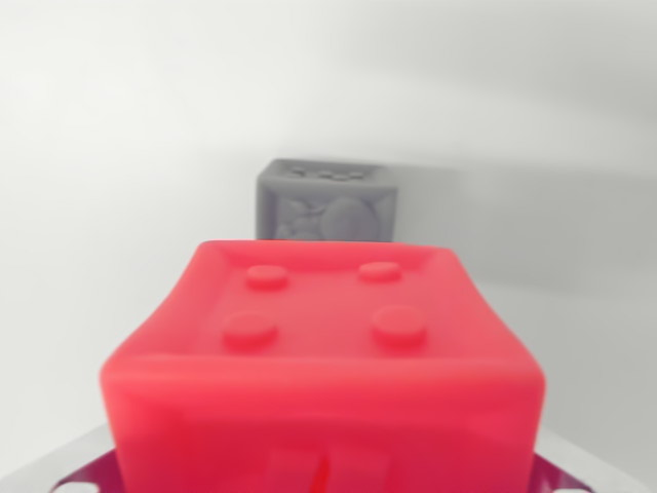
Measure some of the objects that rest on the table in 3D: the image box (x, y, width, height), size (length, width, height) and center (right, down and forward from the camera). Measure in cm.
gray block: [257, 159, 140, 82], [5.2, 2.5, 5.3], [0.0, -2.0, 22.0] cm

